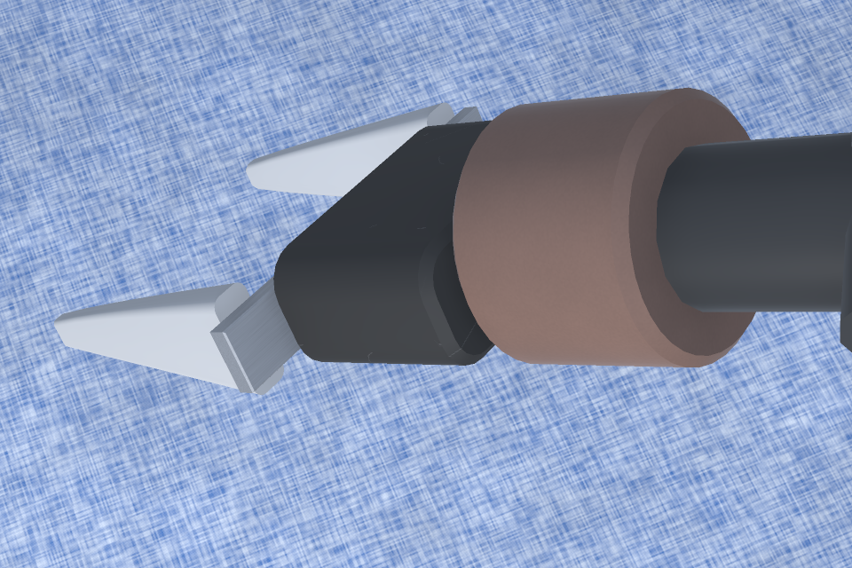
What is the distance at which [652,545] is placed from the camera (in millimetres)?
861

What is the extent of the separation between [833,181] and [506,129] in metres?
0.093

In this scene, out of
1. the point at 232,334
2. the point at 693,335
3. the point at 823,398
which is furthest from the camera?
the point at 823,398

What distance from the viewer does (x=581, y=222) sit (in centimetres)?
43.2

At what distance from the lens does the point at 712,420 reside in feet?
2.909

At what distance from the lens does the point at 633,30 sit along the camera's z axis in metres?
0.974

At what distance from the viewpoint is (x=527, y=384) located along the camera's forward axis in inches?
35.15

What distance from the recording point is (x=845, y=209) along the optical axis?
15.81 inches

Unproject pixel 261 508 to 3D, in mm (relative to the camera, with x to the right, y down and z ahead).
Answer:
(-79, 107, 866)

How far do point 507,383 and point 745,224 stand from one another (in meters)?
0.479

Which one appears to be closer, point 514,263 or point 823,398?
point 514,263

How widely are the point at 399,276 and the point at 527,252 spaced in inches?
1.44

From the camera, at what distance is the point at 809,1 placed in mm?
982

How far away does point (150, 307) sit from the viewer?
0.515 m

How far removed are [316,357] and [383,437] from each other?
0.384m

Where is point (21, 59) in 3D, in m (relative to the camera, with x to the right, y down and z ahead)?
(-0.214, -0.119, 0.962)

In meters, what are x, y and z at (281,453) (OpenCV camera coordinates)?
(-0.070, 0.082, 0.877)

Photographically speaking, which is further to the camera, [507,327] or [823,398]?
[823,398]

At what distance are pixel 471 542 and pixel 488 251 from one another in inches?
16.88

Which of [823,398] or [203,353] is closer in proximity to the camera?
[203,353]

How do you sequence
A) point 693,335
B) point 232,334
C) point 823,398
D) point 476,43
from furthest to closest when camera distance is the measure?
1. point 476,43
2. point 823,398
3. point 232,334
4. point 693,335

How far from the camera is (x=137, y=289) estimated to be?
91.0 centimetres

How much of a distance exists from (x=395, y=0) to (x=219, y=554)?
0.316 m
